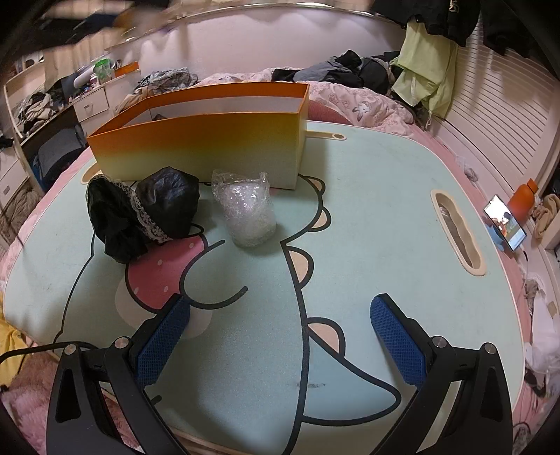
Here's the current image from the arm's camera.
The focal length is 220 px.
closest to lens, the point at (x=434, y=102) or the point at (x=408, y=352):
the point at (x=408, y=352)
depth to the point at (x=298, y=222):
15.2 cm
est. distance the point at (x=408, y=352) to the point at (x=434, y=102):
103.1 cm
range the point at (x=293, y=59) to the point at (x=155, y=365):
141.1 cm
